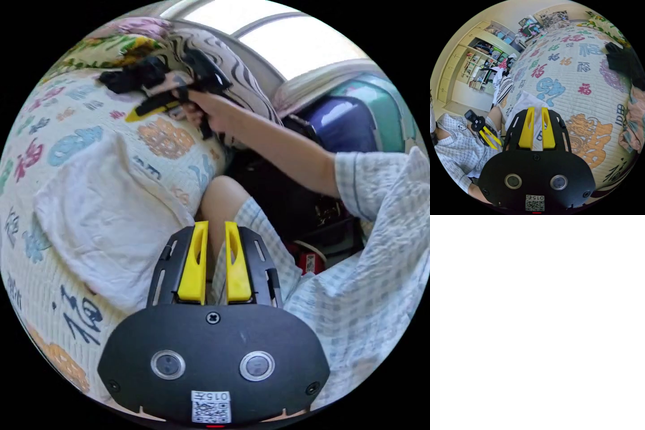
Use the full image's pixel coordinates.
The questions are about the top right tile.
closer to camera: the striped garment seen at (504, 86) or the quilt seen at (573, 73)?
quilt

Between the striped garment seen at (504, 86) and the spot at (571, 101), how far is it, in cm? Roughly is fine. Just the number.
56

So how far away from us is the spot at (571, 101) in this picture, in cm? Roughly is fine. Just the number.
20

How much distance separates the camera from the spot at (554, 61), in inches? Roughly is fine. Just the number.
11

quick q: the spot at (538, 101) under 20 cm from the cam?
no

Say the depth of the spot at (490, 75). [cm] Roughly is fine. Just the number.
183

